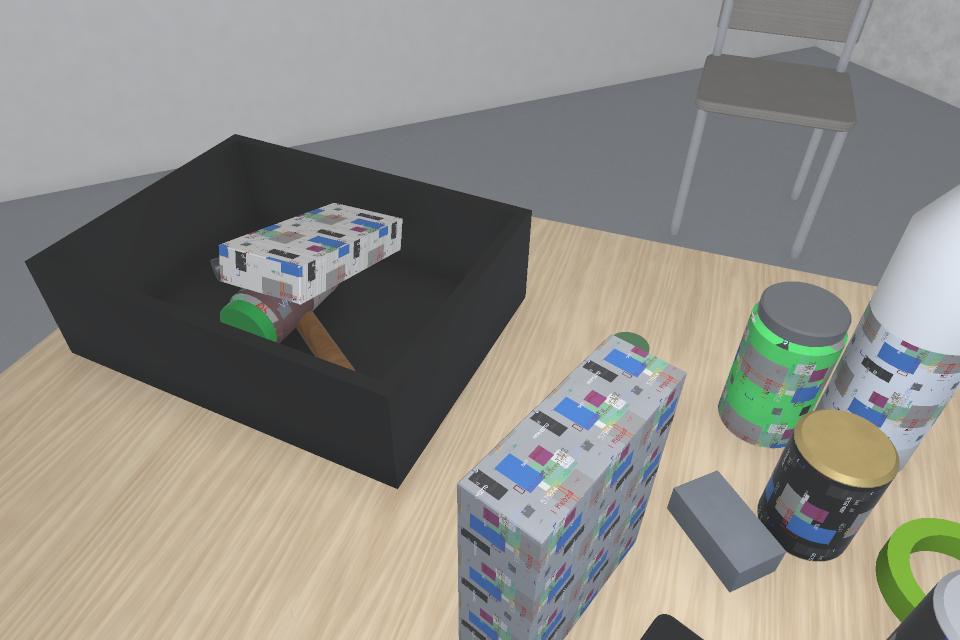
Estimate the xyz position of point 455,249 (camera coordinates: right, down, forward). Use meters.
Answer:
(-0.029, -0.082, 0.799)

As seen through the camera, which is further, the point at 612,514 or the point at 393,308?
the point at 393,308

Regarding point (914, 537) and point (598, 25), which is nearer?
point (914, 537)

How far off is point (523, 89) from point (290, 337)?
2.517 m

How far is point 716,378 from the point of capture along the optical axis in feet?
2.356

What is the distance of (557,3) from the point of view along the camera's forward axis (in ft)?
9.301

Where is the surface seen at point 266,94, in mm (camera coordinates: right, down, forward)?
(-789, -833, 2539)

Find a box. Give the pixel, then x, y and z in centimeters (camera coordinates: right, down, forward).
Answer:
[309, 252], at (-15.8, -6.3, 63.9)

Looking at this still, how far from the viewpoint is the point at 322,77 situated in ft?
8.504

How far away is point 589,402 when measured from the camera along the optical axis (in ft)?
1.377

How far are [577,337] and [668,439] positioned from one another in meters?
0.160

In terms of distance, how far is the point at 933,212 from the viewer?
0.502 metres

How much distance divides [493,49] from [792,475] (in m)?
2.622

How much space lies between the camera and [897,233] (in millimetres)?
2303

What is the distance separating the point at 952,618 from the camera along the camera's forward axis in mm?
415

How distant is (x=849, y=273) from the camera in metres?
2.130

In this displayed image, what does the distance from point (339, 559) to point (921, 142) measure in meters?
3.104

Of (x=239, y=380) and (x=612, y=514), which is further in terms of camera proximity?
(x=239, y=380)
